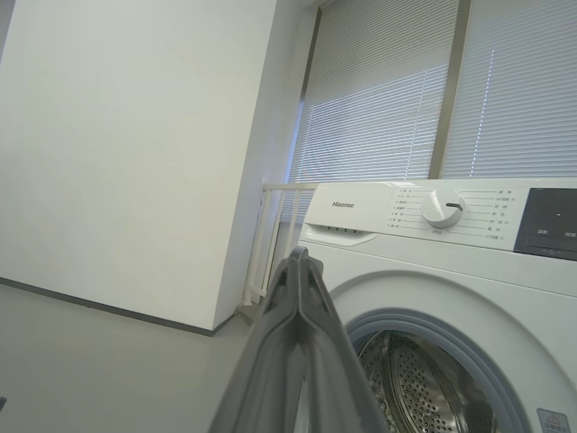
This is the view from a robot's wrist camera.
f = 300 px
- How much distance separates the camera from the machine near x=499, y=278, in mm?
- 337 mm.
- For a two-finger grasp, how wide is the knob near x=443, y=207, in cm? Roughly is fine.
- I'd say 5 cm.
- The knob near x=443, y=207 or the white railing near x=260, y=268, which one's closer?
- It looks like the knob is nearer.
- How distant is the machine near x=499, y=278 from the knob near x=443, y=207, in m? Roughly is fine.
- roughly 0.11 m
